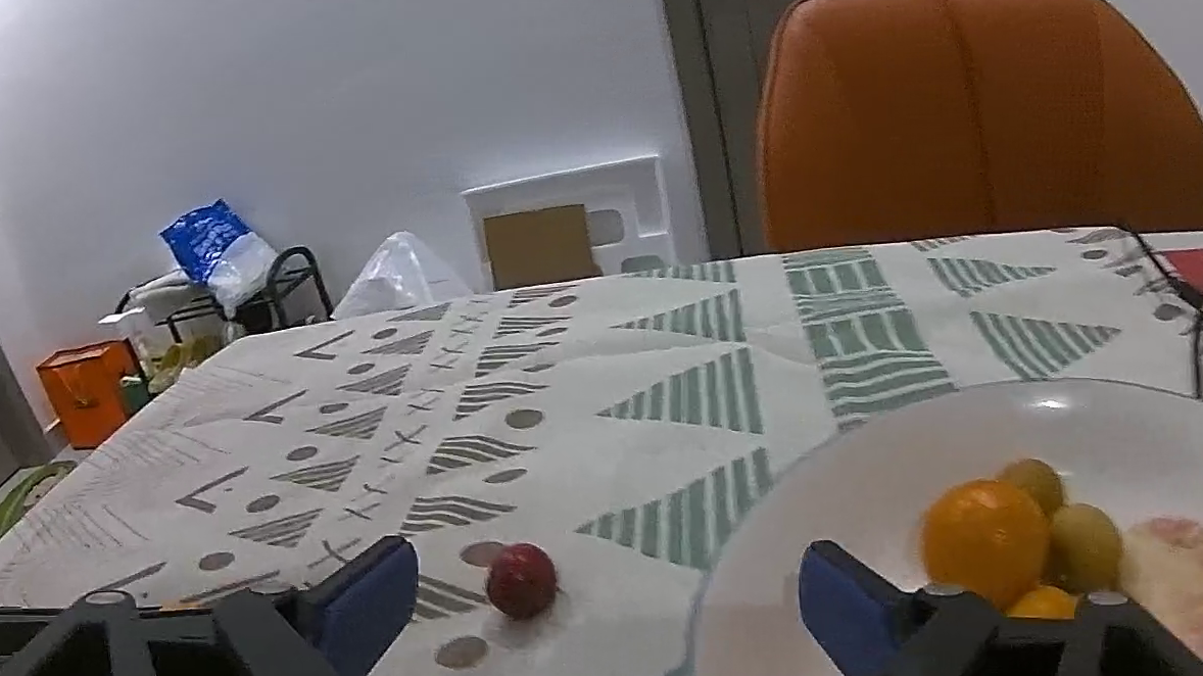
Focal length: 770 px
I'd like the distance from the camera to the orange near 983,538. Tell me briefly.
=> Estimated at 188 millimetres.
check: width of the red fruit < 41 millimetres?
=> Yep
